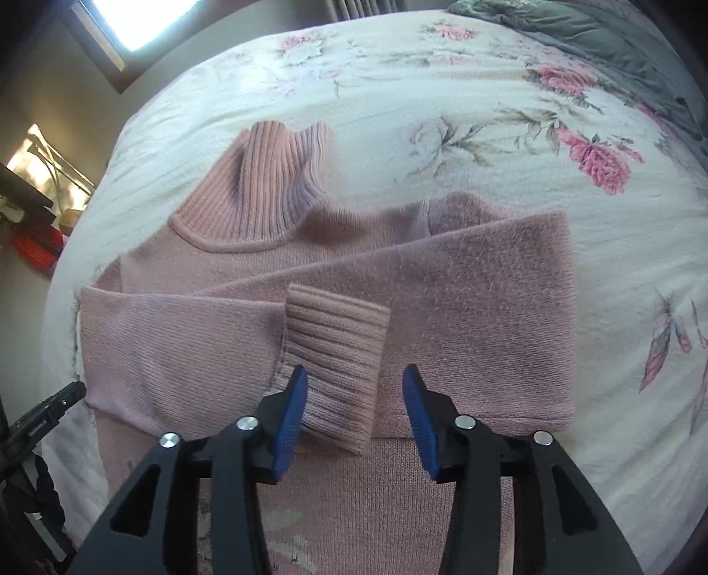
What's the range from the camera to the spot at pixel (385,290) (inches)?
Somewhere near 7.3 inches.
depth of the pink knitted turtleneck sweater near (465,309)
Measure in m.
That's 0.166 metres.
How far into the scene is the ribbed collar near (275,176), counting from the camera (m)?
I'd say 0.240 metres.
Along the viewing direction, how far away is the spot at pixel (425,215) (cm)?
It's 18.3 centimetres away.
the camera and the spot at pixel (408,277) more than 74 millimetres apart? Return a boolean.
true
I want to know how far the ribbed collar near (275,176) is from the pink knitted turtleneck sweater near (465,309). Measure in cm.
It's about 21.0 centimetres.
